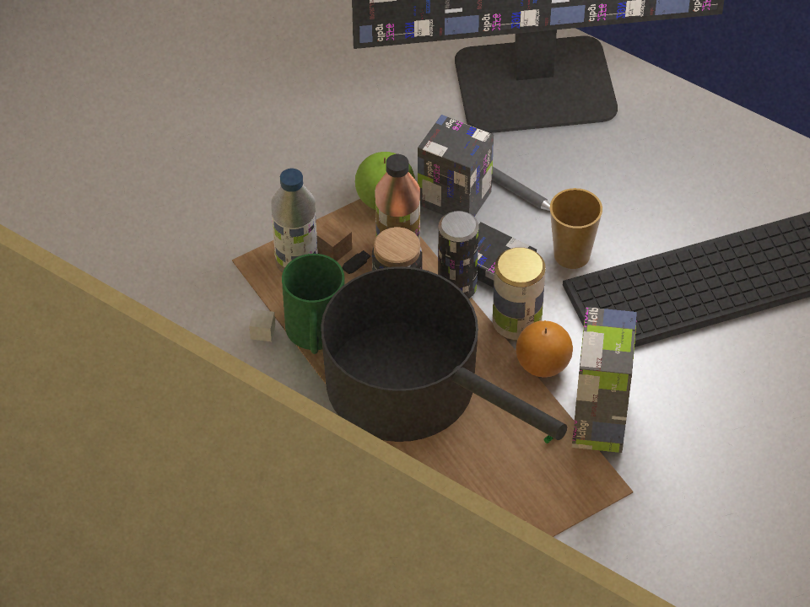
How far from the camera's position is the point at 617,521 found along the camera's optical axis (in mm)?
2833

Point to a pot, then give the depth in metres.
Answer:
(408, 357), 2.985 metres

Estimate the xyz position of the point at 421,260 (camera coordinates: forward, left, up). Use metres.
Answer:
(2.981, -0.022, 0.057)

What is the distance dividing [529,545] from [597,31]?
2440mm

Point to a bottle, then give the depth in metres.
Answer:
(293, 219), 2.982 metres

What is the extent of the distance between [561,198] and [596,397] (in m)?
0.35

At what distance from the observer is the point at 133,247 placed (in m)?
3.11

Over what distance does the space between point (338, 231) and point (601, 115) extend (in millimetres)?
444

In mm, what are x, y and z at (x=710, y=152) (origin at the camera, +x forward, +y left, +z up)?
(3218, -434, 215)

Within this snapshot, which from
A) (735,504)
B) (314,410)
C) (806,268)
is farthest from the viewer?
(806,268)

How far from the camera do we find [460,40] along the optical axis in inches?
132.23

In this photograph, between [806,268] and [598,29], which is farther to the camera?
[598,29]

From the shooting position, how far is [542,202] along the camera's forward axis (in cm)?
314.1

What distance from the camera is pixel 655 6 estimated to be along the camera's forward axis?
3196 millimetres

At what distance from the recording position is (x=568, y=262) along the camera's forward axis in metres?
3.08

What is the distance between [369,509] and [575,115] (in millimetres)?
1076

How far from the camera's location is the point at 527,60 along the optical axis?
326.3 centimetres

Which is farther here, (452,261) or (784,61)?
(784,61)

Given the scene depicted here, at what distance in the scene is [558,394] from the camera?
2955 millimetres
